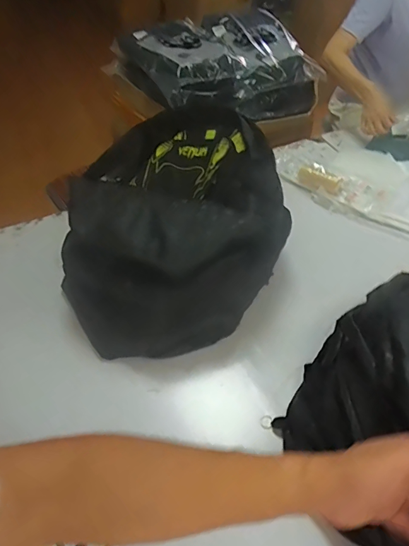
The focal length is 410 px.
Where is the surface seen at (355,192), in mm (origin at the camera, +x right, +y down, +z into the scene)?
(398, -213, 1082)

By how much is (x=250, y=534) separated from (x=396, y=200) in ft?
2.784

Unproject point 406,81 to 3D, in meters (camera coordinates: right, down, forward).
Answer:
(0.646, -0.614, 1.312)

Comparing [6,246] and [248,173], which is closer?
[248,173]

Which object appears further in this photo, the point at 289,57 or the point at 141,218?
the point at 289,57

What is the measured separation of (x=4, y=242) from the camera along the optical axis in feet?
3.455

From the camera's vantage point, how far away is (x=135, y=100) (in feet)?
3.749

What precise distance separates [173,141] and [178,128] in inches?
3.51

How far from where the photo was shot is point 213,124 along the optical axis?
0.976 m

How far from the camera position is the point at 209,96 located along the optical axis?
3.918 feet

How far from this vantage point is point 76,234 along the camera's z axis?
90.1 centimetres

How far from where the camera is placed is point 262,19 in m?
1.241

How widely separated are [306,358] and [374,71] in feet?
3.147

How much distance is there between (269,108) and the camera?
1.352m

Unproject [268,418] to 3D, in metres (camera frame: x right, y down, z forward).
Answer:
(0.123, 0.278, 0.786)

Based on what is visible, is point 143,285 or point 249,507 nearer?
point 249,507

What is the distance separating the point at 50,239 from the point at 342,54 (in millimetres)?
928

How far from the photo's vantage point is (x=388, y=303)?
564 mm

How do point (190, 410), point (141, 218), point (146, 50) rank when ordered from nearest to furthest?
point (141, 218) → point (190, 410) → point (146, 50)

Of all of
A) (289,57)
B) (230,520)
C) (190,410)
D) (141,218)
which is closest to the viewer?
(230,520)

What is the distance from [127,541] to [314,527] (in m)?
0.426

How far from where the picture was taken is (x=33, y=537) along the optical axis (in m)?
0.304

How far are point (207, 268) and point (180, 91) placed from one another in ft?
1.938
